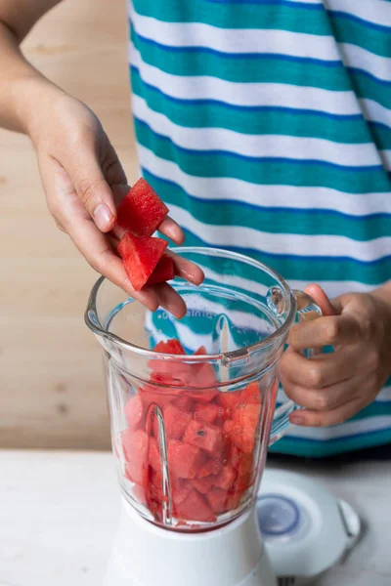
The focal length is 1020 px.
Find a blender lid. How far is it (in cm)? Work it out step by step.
Location: (303, 526)
Edges: (268, 469), (327, 568)
Span in pixels = √((327 - 268)² + (568 - 469)²) = 115 px
True span ≈ 8.8 cm
Depth = focal length × true span / span in pixels = 1020 × 8.8 / 115 = 78.1 cm
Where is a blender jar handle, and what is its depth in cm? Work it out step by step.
Location: (290, 406)
Edges: (271, 443), (308, 295)
Span in pixels = √((308 - 271)² + (443 - 295)²) = 153 px
True span ≈ 10.7 cm
Depth = focal length × true span / span in pixels = 1020 × 10.7 / 153 = 71.3 cm
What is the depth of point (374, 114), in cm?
84.0
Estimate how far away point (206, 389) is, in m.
0.63
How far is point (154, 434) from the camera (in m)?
0.65
